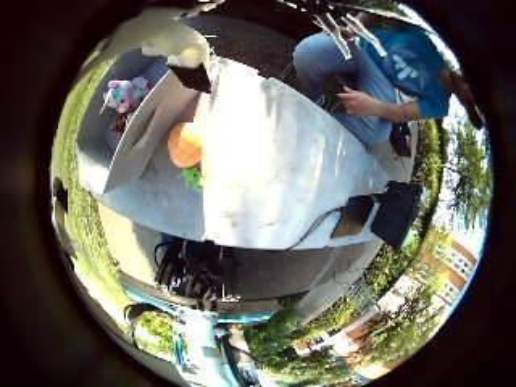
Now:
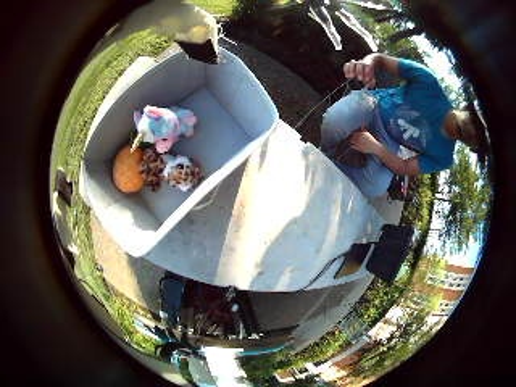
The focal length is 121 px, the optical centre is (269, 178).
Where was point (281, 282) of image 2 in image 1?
[262, 238]
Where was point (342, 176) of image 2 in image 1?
[322, 113]
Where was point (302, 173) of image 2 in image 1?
[263, 106]
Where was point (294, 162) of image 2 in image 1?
[252, 96]
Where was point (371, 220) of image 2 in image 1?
[371, 171]
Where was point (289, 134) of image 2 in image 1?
[245, 71]
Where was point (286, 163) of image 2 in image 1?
[242, 99]
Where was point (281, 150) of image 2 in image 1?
[235, 87]
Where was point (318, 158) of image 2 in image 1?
[285, 93]
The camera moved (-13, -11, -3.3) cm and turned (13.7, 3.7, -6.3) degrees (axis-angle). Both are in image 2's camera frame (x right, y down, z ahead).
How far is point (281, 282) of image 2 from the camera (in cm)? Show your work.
Same point in image 1: (262, 238)
Lens distortion: too large to triangulate
Depth ≈ 40.4 cm
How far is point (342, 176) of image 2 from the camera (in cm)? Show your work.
Same point in image 1: (322, 113)
Lens distortion: too large to triangulate
Depth ≈ 49.1 cm
